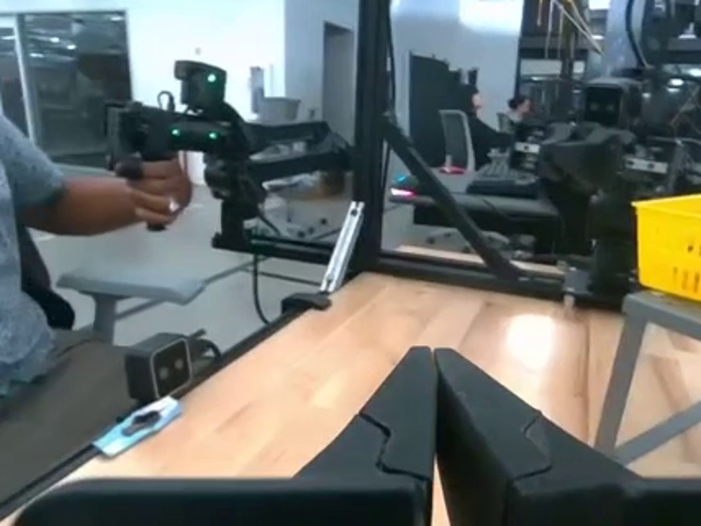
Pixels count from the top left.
Depth to point 330,35, please. I need it in inches. Reply in plain English.
Close to 166.3in.
Give me the range from the camera to point 421,35. I need it in inches. Reply in plain English.
149.9in from the camera.
How much distance separates the camera from point 549,282 in inches? Reply in plain English.
Close to 28.8in.
how far away is point 403,295 from the camera in this shot
I need it in inches. Reply in plain English.
Maybe 28.8in.
